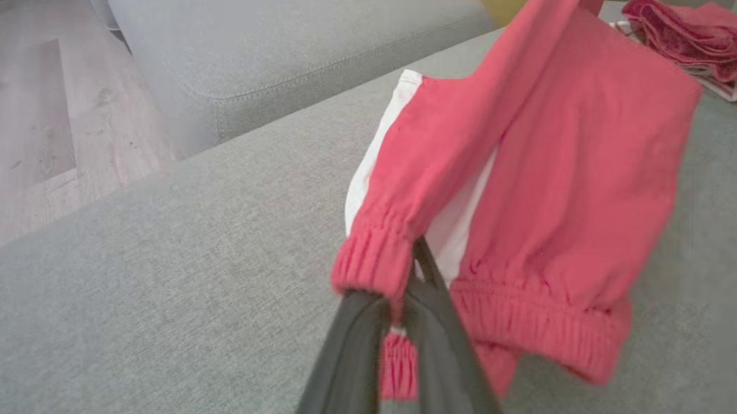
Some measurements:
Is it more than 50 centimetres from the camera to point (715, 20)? Nope.
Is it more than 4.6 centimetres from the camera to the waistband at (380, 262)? Yep.
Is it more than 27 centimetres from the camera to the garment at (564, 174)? Nope.
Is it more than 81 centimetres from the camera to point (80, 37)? Yep.
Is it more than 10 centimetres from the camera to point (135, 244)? Yep.
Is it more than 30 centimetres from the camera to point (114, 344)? Nope.
